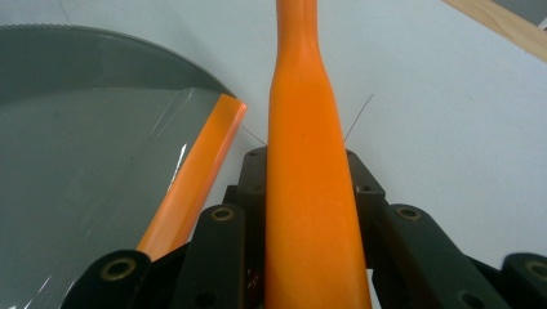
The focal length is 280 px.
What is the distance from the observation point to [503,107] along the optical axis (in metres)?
0.19

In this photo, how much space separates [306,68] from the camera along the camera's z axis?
10.0 centimetres

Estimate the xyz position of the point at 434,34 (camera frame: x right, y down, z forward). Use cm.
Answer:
(13.4, -10.0, 23.1)

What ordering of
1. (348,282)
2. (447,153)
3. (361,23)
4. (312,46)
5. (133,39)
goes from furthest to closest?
1. (361,23)
2. (133,39)
3. (447,153)
4. (312,46)
5. (348,282)

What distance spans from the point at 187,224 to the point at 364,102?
0.430ft

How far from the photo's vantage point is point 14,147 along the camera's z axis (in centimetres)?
14.7

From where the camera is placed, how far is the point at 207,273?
5.3cm

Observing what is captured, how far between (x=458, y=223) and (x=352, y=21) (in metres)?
0.17

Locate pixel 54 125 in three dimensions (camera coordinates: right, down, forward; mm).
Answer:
(-123, -16, 157)

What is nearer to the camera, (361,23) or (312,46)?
(312,46)

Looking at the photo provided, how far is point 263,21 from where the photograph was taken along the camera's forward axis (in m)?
0.22

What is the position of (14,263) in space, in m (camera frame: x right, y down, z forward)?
(-0.110, 0.047, 0.119)

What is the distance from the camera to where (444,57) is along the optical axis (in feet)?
0.71

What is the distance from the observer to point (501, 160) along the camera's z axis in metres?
0.17

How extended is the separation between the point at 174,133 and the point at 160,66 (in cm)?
5.6

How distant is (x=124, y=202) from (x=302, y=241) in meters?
0.11

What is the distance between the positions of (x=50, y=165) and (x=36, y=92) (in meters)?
0.06

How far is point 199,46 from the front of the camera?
7.78 inches

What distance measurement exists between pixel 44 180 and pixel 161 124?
2.49 inches

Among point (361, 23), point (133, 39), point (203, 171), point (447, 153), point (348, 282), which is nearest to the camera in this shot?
point (348, 282)

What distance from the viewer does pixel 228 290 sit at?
4.9cm

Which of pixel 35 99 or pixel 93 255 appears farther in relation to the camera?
pixel 35 99

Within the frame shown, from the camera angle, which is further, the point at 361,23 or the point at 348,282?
the point at 361,23
